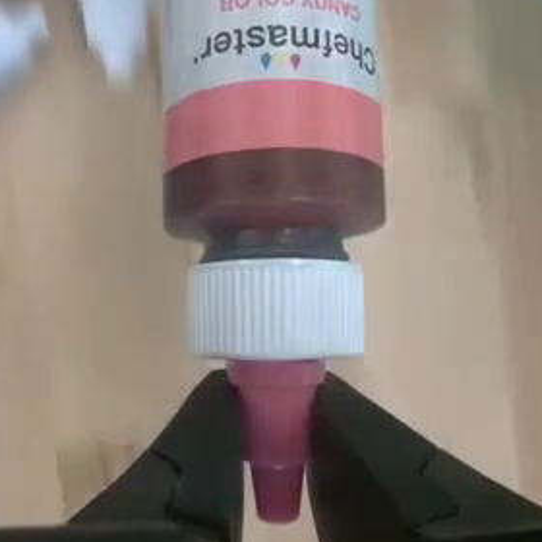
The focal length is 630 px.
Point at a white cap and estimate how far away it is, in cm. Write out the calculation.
Pixel: (275, 308)
Opposite edges: (190, 309), (362, 309)
Apparent span = 362 - 190 = 172 px
Actual span ≈ 2.6 cm
Depth = focal length · actual span / apparent span = 630 · 2.6 / 172 = 9.5 cm
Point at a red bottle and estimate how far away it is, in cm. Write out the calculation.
Pixel: (271, 70)
Opposite edges: (167, 228), (380, 225)
Apparent span = √((380 - 167)² + (228 - 225)²) = 213 px
Actual span ≈ 3.2 cm
Depth = focal length · actual span / apparent span = 630 · 3.2 / 213 = 9.5 cm
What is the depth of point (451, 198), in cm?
17.6
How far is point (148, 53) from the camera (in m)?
0.164
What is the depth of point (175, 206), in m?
0.095
